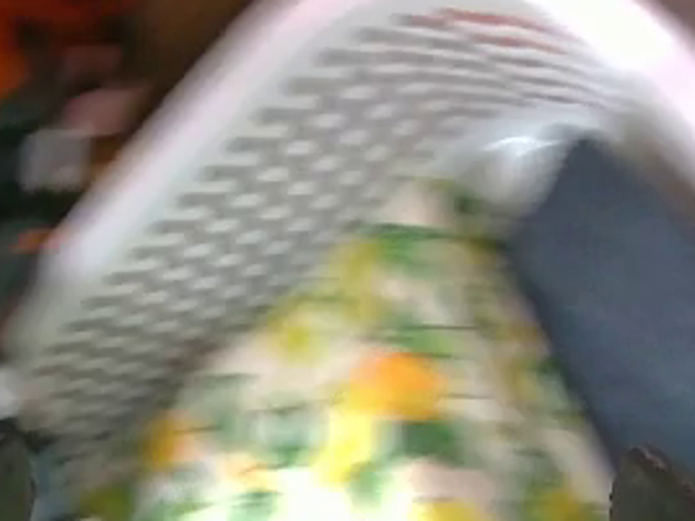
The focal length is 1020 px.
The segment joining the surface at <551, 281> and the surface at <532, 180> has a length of 1 in.
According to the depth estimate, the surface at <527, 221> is 10 in from the camera.
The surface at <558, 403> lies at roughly 10 in from the camera.
